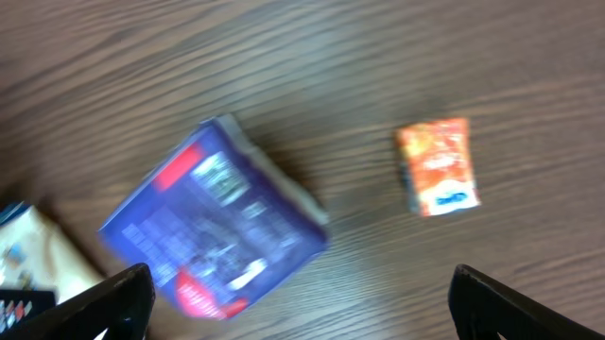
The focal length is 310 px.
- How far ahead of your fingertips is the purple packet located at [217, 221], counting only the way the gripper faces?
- 3.5 in.
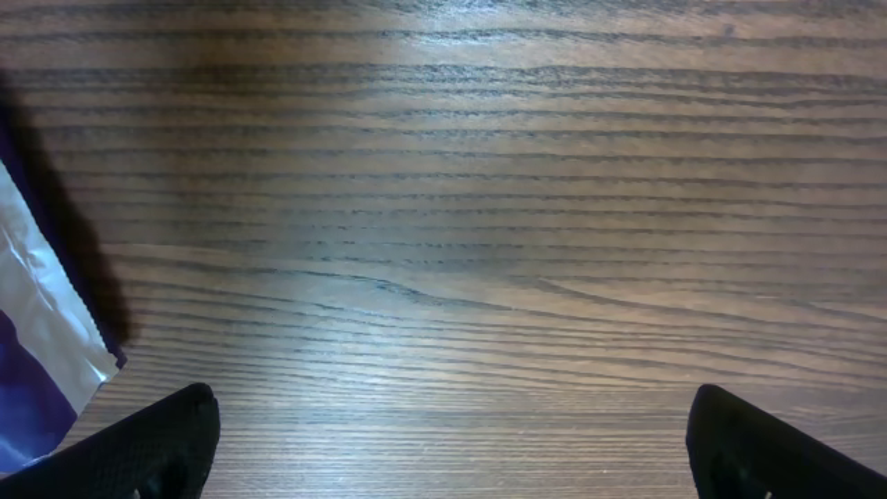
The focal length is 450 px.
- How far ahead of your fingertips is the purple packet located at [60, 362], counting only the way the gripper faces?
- 1.2 in.
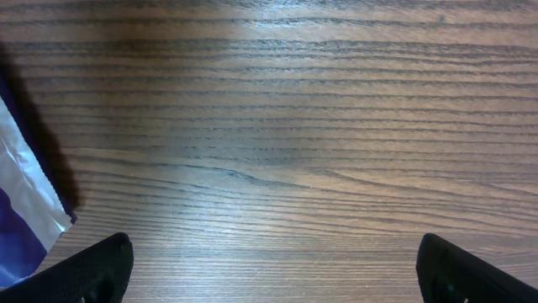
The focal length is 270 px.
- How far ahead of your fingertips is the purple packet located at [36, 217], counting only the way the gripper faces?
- 1.2 in.
